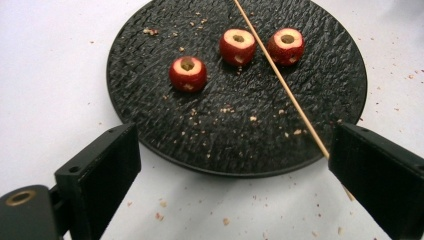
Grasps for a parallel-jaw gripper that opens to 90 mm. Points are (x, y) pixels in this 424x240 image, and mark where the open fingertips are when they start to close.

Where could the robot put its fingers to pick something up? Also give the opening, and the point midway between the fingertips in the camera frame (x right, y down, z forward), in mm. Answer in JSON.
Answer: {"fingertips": [[156, 74], [219, 79]], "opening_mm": 50, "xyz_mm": [-18, -34, 174]}

